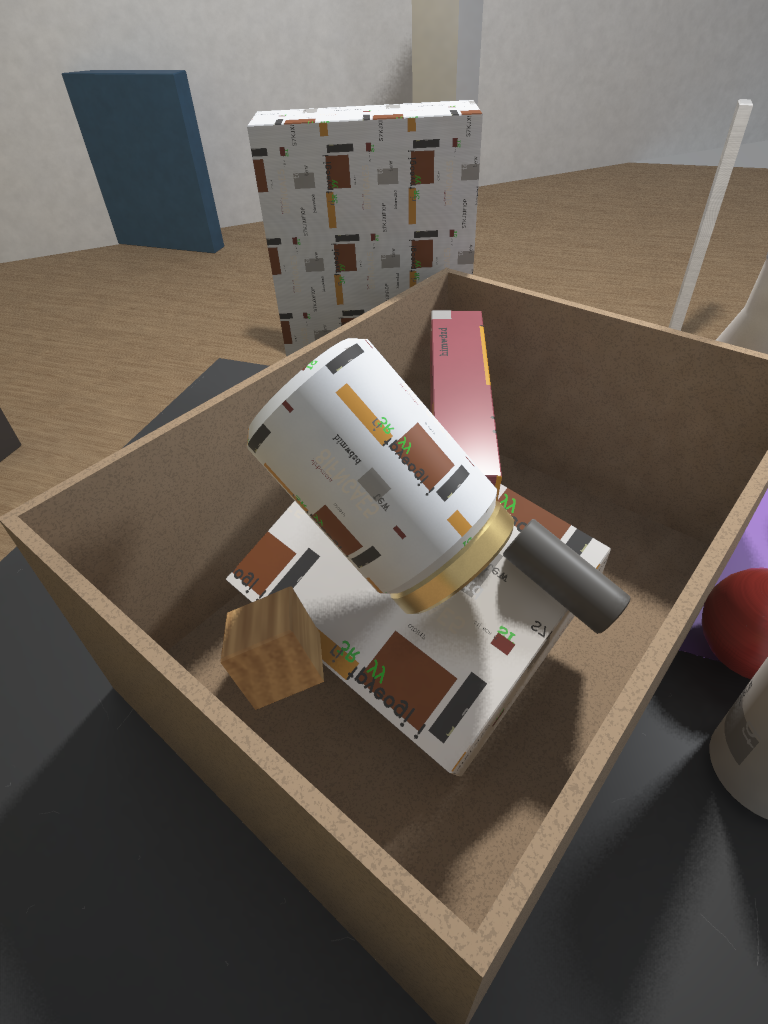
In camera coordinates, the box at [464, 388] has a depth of forty centimetres.
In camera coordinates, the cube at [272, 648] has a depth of thirty-one centimetres.
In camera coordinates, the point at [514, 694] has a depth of thirty-six centimetres.
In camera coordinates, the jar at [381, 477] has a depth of twenty-seven centimetres.
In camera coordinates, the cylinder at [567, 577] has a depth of thirty-three centimetres.
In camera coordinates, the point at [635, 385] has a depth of forty-six centimetres.
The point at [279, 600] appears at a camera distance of thirty-four centimetres.
